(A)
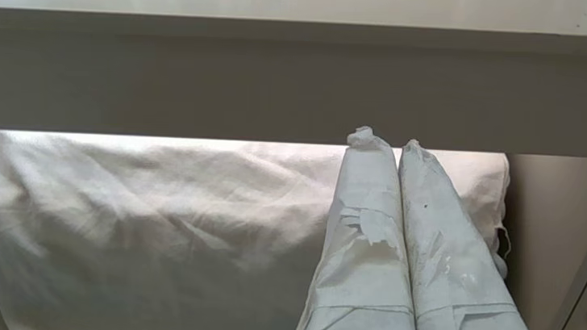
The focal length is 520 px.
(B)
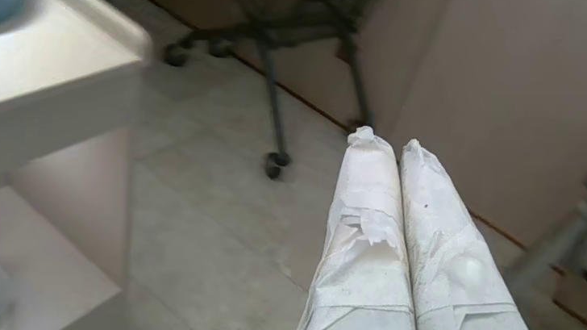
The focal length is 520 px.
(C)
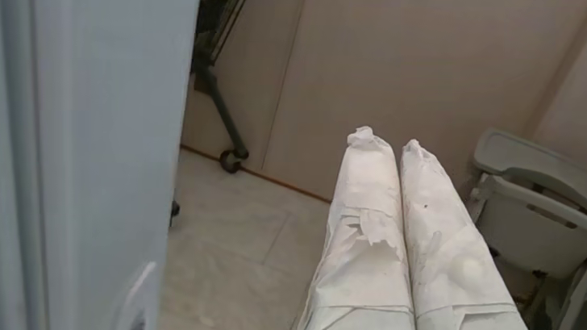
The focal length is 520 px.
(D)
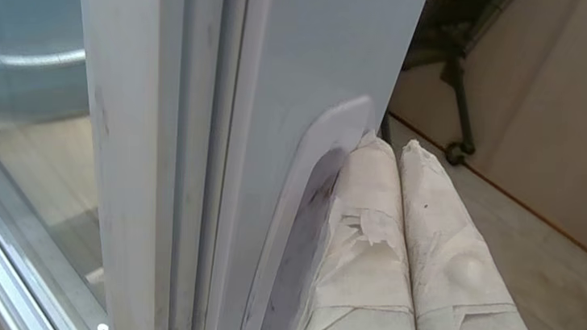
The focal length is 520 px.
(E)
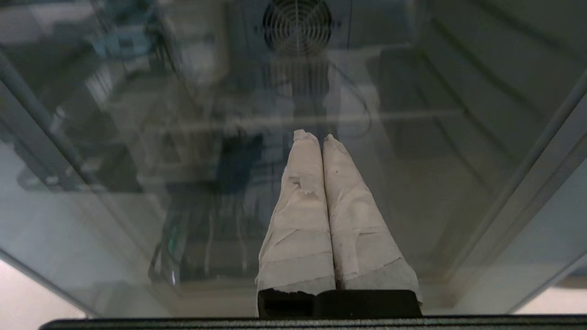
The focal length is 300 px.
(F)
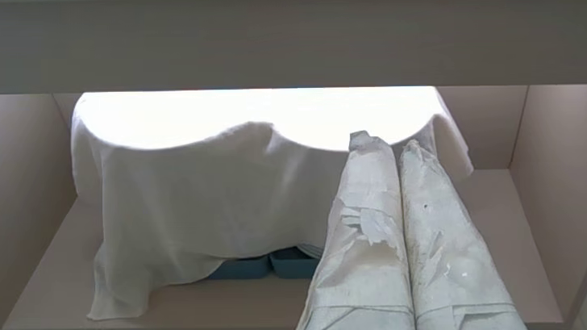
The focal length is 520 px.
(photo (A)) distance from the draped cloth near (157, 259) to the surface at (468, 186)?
Around 40.3cm
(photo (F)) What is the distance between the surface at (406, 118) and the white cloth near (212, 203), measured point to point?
Around 28.6cm
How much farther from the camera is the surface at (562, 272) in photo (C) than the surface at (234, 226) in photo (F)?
57.8cm
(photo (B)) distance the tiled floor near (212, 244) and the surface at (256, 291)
Around 21.0cm
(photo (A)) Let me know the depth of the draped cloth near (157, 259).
Around 68.2cm
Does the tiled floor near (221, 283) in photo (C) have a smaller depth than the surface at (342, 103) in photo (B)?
Yes
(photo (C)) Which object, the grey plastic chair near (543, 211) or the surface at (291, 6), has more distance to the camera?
The surface at (291, 6)
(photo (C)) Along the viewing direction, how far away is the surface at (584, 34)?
Around 147.0cm
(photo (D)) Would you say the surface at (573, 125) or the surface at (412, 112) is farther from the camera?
The surface at (412, 112)
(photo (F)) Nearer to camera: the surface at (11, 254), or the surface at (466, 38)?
The surface at (466, 38)
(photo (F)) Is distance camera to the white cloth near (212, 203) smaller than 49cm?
No
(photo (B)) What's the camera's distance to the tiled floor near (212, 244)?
Around 165.8cm
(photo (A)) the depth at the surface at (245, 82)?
Around 38.5cm
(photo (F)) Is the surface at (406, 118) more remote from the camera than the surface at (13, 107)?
No
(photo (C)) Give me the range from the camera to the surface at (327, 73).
Around 183.0cm
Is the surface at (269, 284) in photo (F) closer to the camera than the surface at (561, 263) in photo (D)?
Yes
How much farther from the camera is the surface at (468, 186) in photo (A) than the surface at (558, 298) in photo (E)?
28.0cm
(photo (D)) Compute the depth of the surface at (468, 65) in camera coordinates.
Around 190.0cm
